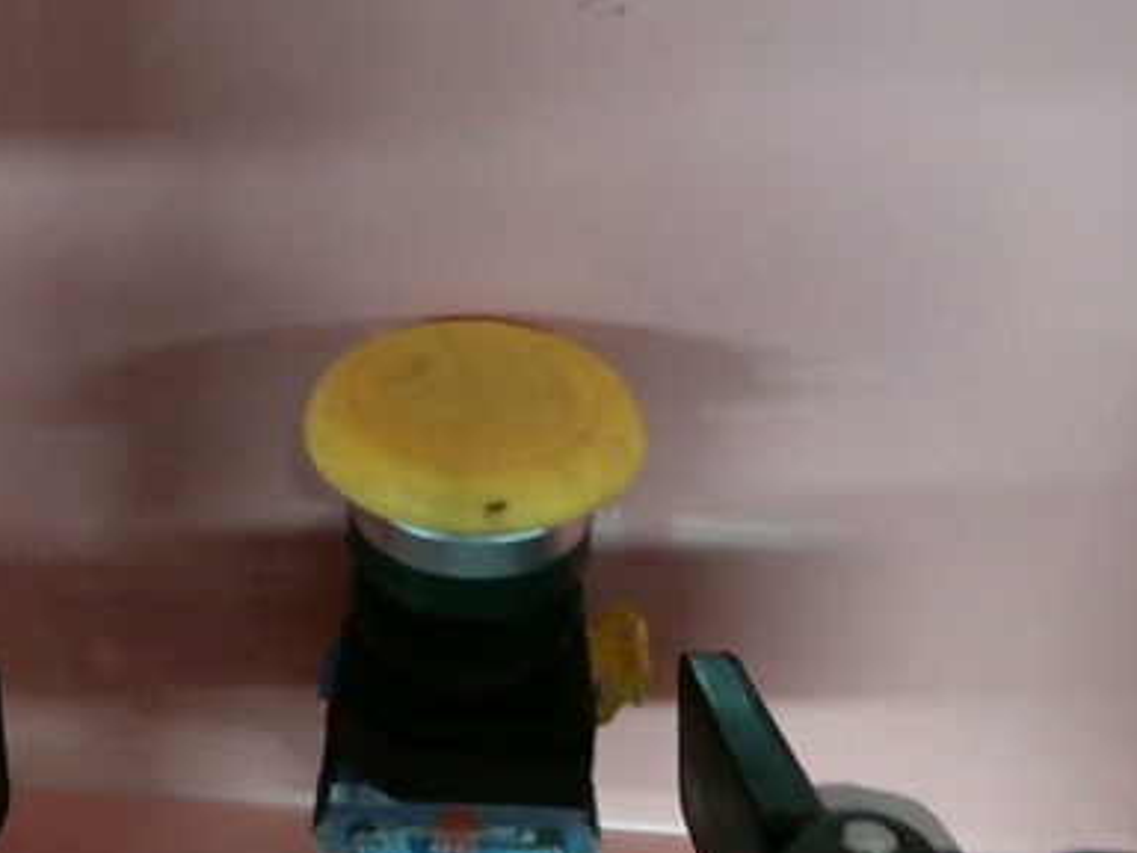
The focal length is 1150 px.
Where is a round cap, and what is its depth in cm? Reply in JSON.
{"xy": [466, 422], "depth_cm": 12.6}
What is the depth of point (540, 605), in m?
0.13
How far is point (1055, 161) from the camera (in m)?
0.14
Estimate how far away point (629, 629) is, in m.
0.15
